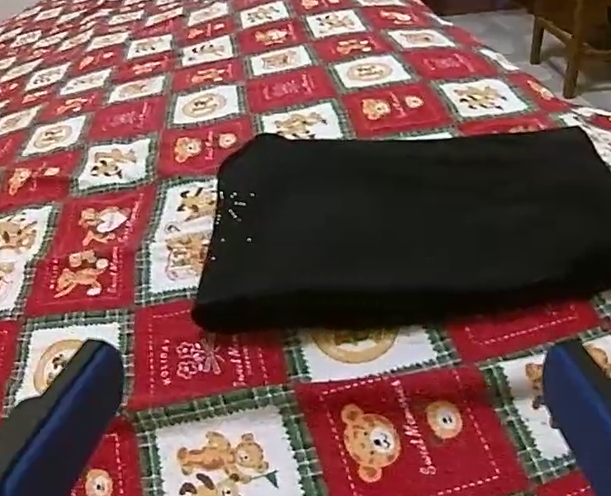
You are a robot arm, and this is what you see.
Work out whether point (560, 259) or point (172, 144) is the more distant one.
My answer is point (172, 144).
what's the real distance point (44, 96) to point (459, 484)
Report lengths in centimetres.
~72.5 centimetres
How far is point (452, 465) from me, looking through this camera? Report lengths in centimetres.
22.6 centimetres from the camera.
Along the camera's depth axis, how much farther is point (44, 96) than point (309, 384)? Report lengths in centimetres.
It's 39.9 centimetres farther away.
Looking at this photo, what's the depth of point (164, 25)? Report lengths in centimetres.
82.0 centimetres, roughly.
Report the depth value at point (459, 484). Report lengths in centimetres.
About 21.8 centimetres.
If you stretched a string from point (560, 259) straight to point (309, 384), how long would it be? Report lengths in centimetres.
Just about 16.0 centimetres.
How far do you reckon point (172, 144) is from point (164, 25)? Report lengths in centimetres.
About 46.1 centimetres apart.
